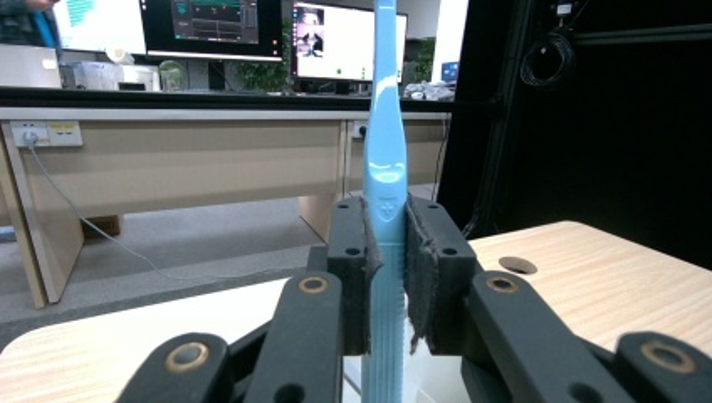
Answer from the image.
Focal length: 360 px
**Question:** Does the spot at [336, 185] fall at a range of less than 9 feet from the camera?
**Answer:** Yes.

**Question:** Not the pixel distance, the real one: how far is the spot at [346, 42] from the spot at [336, 185]?
**Answer:** 2.3 feet.

**Question:** What's the camera's distance to the spot at [346, 42]?
**Answer:** 5.7 feet.

**Question:** So how far is the spot at [177, 229] from the spot at [251, 262]?
**Answer:** 1.8 feet.

**Question:** Which one is closer up, the spot at [524, 94] or the spot at [251, 262]?
**Answer:** The spot at [524, 94].

**Question:** Quick one: depth of the spot at [177, 229]?
**Answer:** 6.3 feet.

**Question:** Depth estimate for the spot at [429, 41], please.
**Answer:** 8.8 feet.

